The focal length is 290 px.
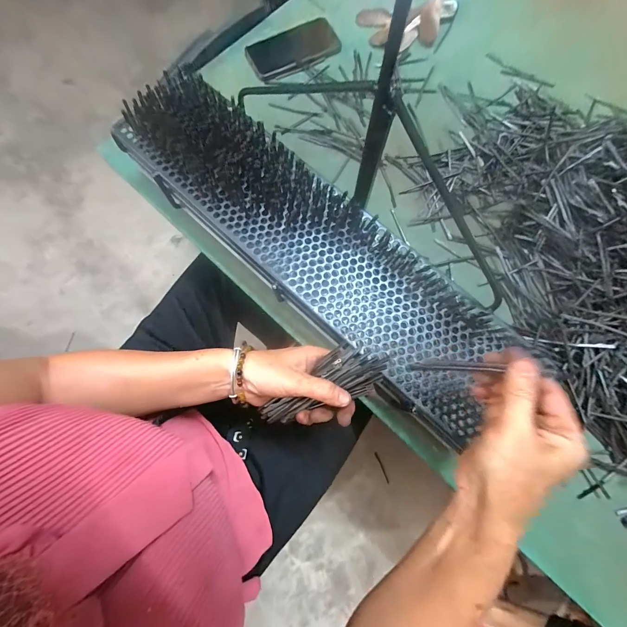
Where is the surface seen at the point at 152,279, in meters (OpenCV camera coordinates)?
(-0.565, -0.118, 1.038)

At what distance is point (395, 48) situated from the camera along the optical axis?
207 mm

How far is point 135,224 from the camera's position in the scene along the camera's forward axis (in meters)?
1.092

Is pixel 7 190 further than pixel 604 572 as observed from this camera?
Yes

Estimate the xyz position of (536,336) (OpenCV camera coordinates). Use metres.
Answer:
(0.313, 0.033, 0.414)

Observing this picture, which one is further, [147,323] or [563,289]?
[147,323]

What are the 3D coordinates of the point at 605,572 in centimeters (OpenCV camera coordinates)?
(37.1, 33.0, 37.5)

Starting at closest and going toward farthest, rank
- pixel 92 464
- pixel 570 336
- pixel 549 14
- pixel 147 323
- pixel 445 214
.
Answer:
1. pixel 92 464
2. pixel 570 336
3. pixel 445 214
4. pixel 147 323
5. pixel 549 14

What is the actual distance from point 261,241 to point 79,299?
105.6 cm

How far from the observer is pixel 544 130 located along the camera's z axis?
18.92 inches

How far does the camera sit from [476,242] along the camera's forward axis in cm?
46.0

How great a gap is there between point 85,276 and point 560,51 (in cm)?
145.2

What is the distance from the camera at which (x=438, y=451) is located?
0.369 m

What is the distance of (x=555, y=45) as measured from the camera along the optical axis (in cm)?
57.5

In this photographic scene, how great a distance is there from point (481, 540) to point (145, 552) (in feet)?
0.758

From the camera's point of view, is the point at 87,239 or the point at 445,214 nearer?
the point at 445,214

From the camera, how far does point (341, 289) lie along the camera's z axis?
35.0 centimetres

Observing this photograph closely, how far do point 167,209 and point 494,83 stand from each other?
0.604 m

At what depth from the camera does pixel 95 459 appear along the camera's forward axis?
22.4cm

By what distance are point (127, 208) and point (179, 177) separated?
2.997 feet

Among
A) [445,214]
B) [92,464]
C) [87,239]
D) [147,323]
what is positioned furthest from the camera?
[87,239]

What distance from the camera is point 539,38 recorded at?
22.47 inches

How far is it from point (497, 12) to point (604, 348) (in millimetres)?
634
